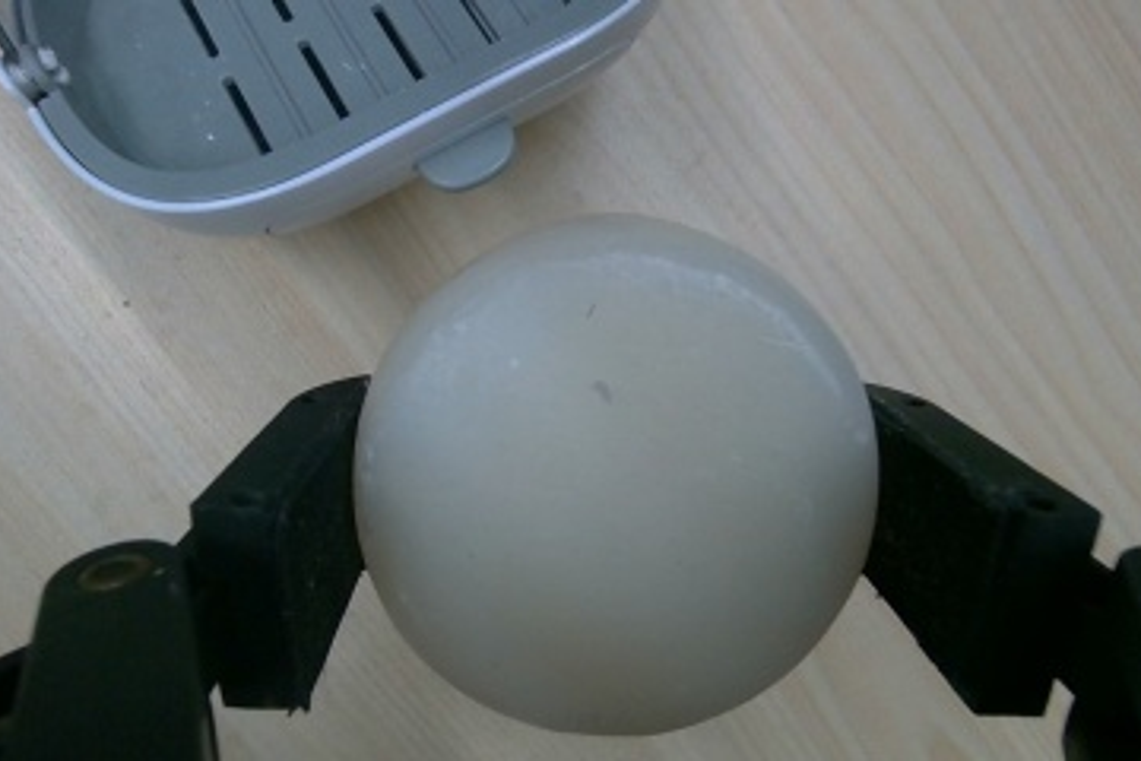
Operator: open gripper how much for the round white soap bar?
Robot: Something like 6.1cm.
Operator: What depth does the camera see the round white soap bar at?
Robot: 7.6cm from the camera.
